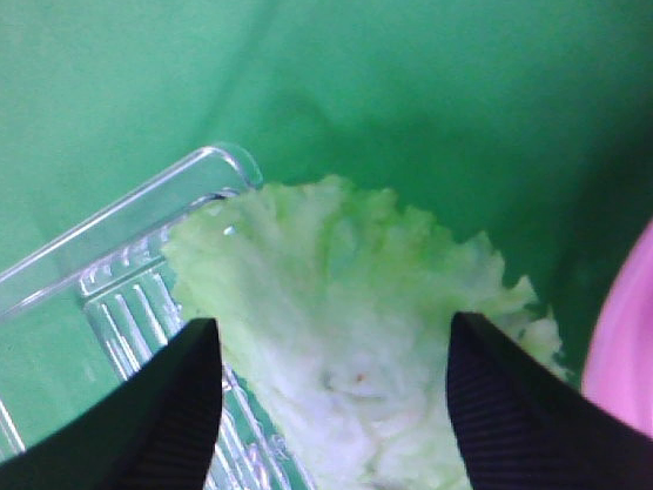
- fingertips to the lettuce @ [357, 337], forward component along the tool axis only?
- Roughly 0.8 centimeters ahead of the tips.
